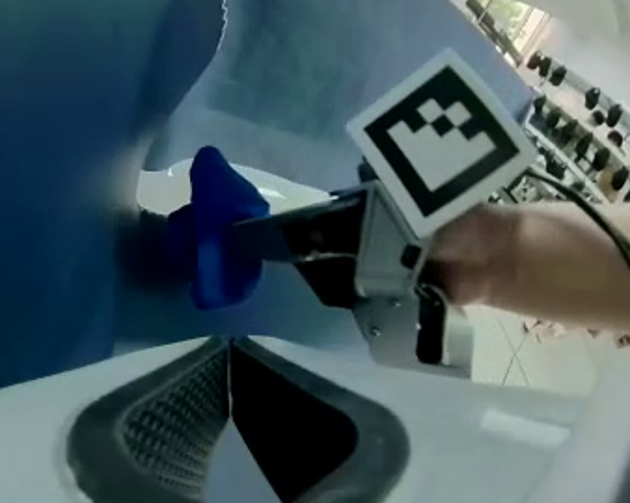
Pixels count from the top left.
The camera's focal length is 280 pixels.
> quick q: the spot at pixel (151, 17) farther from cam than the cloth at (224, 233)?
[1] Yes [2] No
2
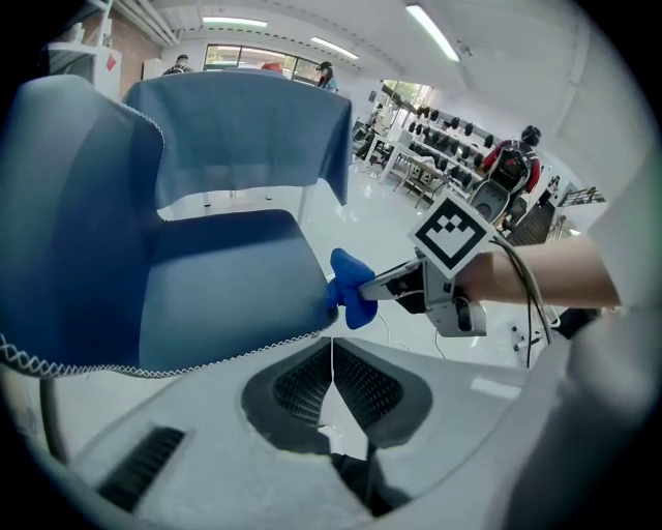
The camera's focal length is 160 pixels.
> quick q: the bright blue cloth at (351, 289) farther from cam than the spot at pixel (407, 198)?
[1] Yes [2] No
2
